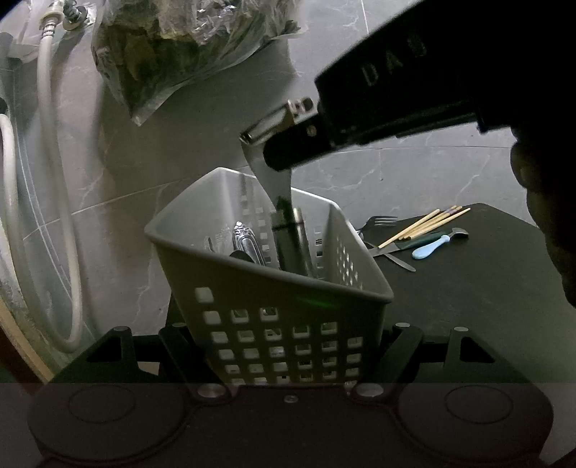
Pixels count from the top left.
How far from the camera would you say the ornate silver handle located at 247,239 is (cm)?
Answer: about 18.1 cm
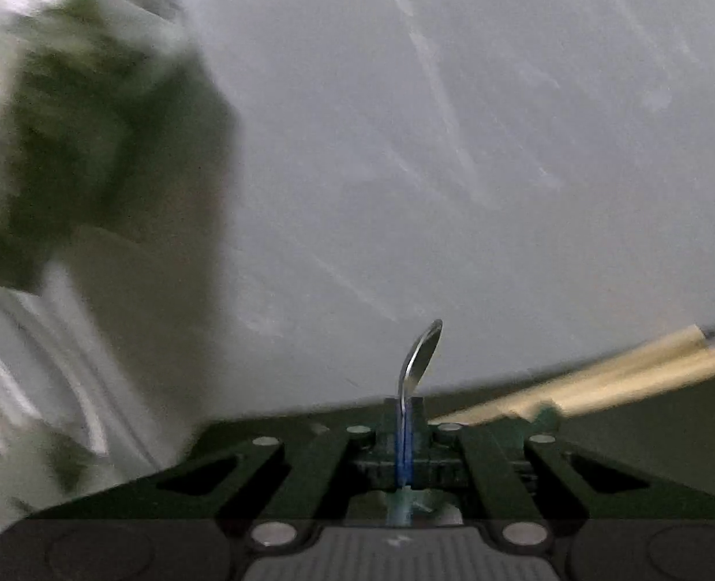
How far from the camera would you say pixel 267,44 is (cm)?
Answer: about 26.1 cm
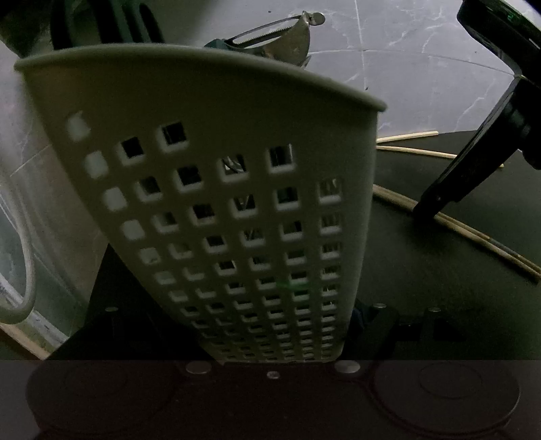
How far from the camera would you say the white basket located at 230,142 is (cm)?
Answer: about 4.6 cm
